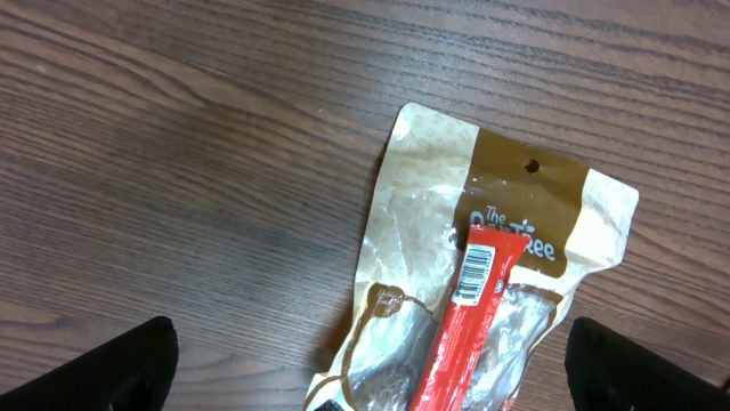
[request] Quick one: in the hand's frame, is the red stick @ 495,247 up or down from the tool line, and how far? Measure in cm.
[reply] down 3.0 centimeters
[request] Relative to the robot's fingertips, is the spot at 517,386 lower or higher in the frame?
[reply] lower
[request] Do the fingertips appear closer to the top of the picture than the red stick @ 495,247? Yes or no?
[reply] no
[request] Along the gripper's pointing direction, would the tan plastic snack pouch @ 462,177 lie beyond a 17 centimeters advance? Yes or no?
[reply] no
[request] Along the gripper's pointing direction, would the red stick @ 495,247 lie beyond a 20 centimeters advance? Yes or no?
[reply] no
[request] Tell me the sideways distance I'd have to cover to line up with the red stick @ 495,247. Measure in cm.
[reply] right 6.7 centimeters
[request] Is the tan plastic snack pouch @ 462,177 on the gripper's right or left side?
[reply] right
